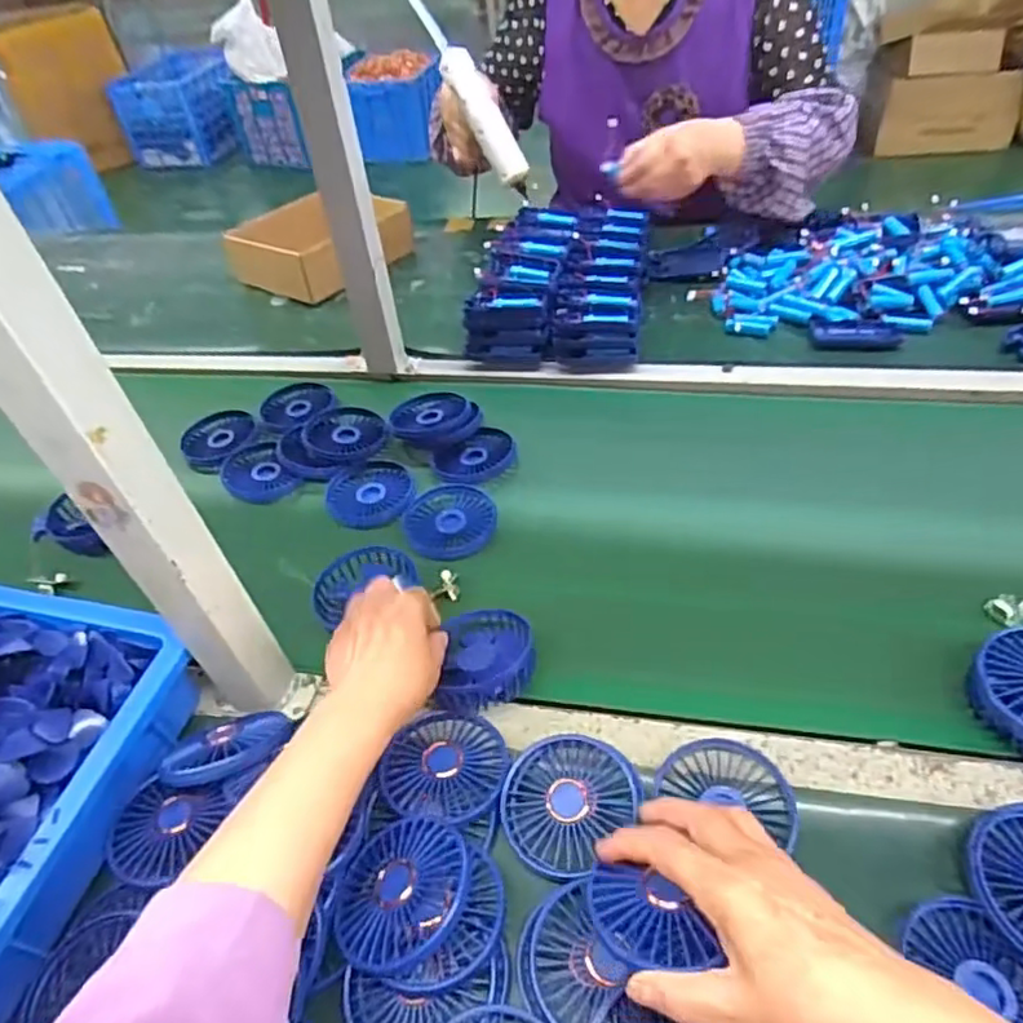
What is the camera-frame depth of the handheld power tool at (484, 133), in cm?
88.4
